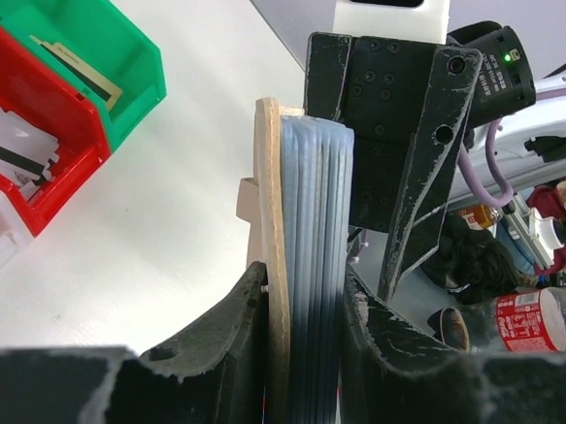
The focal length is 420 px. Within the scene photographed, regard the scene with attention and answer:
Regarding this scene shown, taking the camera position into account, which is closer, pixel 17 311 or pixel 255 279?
pixel 255 279

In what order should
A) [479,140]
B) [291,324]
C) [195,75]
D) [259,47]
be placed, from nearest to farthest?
1. [291,324]
2. [479,140]
3. [195,75]
4. [259,47]

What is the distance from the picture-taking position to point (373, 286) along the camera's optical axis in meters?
0.748

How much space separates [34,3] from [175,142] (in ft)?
0.696

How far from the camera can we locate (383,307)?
0.323 ft

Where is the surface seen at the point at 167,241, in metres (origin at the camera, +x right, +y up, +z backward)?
(-0.137, -0.035, -0.512)

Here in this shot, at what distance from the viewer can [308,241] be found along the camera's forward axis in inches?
3.90

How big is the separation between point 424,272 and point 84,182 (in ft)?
2.221

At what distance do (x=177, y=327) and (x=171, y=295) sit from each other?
0.037 meters

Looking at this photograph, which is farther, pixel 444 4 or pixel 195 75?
pixel 195 75

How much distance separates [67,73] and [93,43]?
11.5cm

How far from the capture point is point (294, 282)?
0.100m

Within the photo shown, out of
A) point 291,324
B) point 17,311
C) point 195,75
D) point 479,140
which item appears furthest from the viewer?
point 195,75

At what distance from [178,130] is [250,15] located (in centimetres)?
32.0

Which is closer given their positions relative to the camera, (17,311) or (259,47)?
(17,311)

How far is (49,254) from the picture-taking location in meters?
0.422

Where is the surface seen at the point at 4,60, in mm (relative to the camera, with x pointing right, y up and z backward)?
(-254, 138, -396)

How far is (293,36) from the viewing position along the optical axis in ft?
2.812

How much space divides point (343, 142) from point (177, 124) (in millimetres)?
510

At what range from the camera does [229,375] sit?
4.2 centimetres

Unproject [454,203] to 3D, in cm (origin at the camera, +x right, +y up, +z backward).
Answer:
(39.0, 2.0, -92.7)

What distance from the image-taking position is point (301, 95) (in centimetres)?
78.9

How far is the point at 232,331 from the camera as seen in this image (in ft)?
0.278
